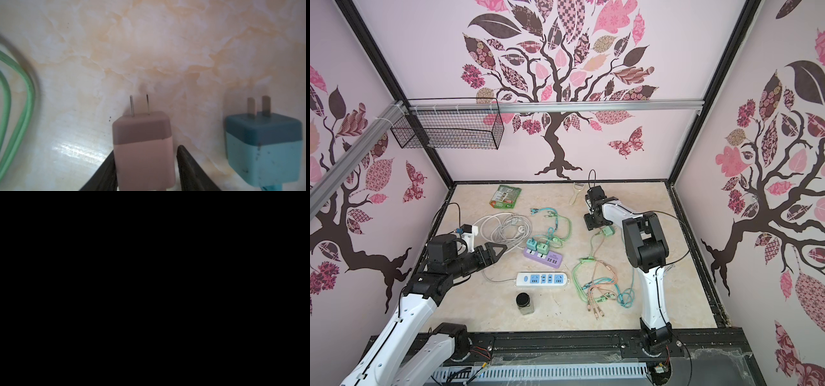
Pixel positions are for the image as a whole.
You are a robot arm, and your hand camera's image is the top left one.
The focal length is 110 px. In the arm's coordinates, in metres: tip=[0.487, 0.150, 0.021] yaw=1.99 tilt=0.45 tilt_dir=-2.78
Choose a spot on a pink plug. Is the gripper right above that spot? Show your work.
Pink plug: at (143, 149)
Going straight down, the gripper lands at: (147, 151)
Error right in the picture ≈ -0.002 m
Error up in the picture ≈ 0.014 m
Picture right, in the arm's axes = (cos(yaw), sin(yaw)) = (cos(1.99), sin(1.99)) = (-0.407, 0.913)
Picture up, in the arm's axes = (-sin(yaw), cos(yaw)) = (-0.913, -0.407)
Move = error right × picture right + error up × picture up = -0.002 × (-0.407, 0.913) + 0.014 × (-0.913, -0.407) = (-0.012, -0.008) m
New position = tip + move = (0.487, 0.150) + (-0.012, -0.008) = (0.475, 0.142) m
Distance to move = √((-0.012)² + (-0.008)²) = 0.014 m
Lined up (within 0.02 m)? 0.014 < 0.02, so yes
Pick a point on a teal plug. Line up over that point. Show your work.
Teal plug: at (263, 149)
Going straight down, the gripper lands at: (147, 151)
Error right in the picture ≈ 0.082 m
Error up in the picture ≈ 0.012 m
Picture right, in the arm's axes = (cos(yaw), sin(yaw)) = (cos(1.99), sin(1.99)) = (-0.407, 0.913)
Picture up, in the arm's axes = (-sin(yaw), cos(yaw)) = (-0.913, -0.407)
Move = error right × picture right + error up × picture up = 0.082 × (-0.407, 0.913) + 0.012 × (-0.913, -0.407) = (-0.044, 0.070) m
New position = tip + move = (0.487, 0.150) + (-0.044, 0.070) = (0.443, 0.220) m
Distance to move = √((-0.044)² + 0.070²) = 0.083 m
Lined up before the move (within 0.02 m)? 0.083 ≥ 0.02, so no
